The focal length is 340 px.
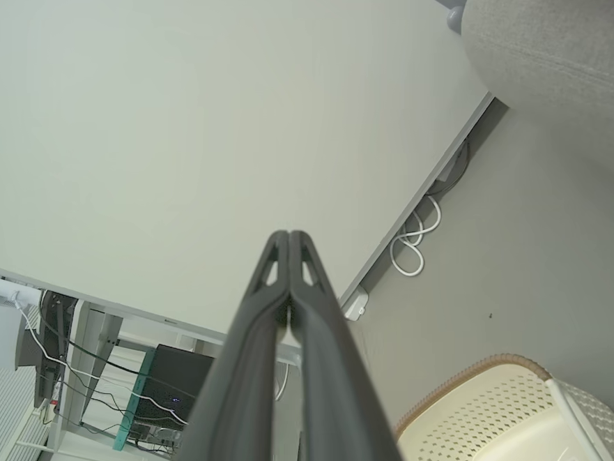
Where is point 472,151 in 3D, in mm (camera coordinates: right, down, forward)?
(380, -183, 793)

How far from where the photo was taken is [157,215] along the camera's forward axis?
0.77m

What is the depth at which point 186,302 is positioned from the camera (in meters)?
0.93

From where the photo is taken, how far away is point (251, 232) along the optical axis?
82.1 centimetres

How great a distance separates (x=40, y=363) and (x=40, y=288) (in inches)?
12.96

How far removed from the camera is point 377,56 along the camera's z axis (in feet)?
2.08

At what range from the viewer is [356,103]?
2.224 ft

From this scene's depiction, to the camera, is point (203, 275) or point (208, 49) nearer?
point (208, 49)

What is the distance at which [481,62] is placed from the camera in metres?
0.36

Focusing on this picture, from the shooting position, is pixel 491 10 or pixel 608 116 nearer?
pixel 608 116

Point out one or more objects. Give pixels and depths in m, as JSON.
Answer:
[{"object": "basket", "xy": [511, 420], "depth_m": 0.479}]

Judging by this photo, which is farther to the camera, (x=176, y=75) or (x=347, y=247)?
(x=347, y=247)

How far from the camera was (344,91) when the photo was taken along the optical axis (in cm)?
66.2

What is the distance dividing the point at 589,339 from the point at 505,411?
14.7 centimetres

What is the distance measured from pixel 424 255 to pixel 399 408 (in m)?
0.34

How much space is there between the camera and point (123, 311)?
0.92 metres

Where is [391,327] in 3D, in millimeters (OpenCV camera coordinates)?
(207, 240, 857)

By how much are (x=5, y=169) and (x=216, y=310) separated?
23.39 inches
